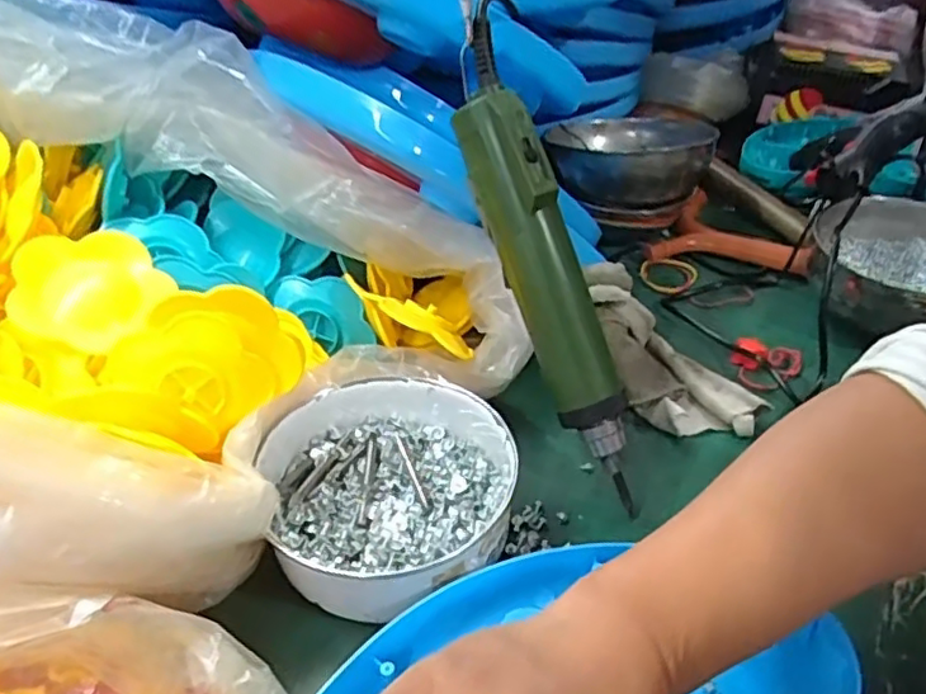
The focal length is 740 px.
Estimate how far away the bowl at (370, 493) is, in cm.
42.3
